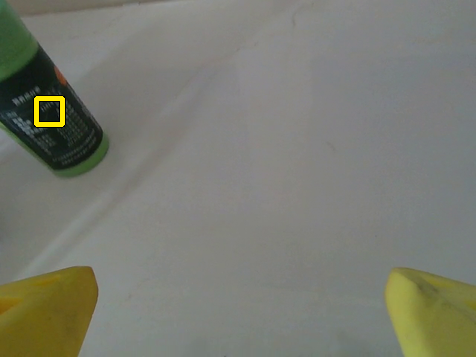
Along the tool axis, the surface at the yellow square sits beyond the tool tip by 106 mm.
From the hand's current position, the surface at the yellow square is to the left.
